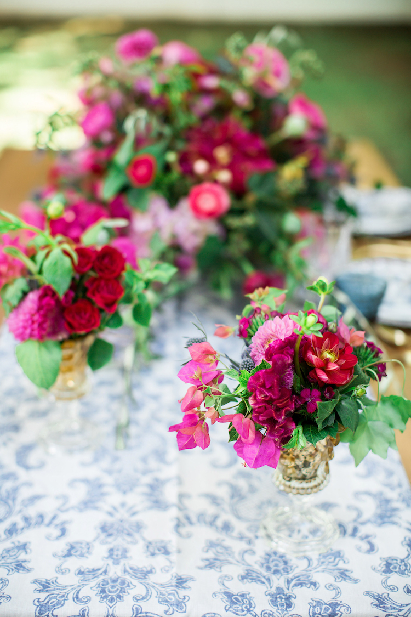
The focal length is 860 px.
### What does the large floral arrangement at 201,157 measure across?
Close to 0.52 m.

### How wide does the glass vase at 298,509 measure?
That'd be about 0.08 m.

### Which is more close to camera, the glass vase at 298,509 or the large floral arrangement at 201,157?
Should be the glass vase.

